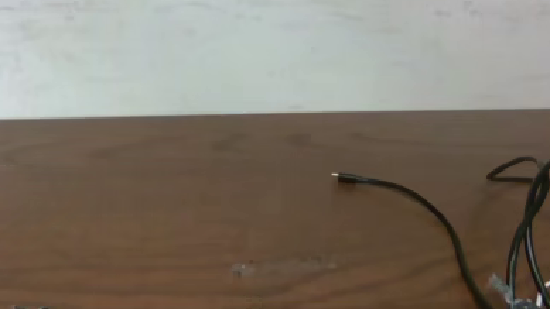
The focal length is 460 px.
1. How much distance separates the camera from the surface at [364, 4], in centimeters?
57 cm.
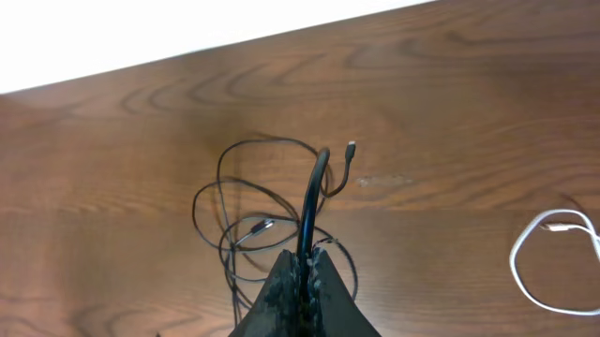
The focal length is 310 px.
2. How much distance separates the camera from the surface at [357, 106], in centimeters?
51 cm.
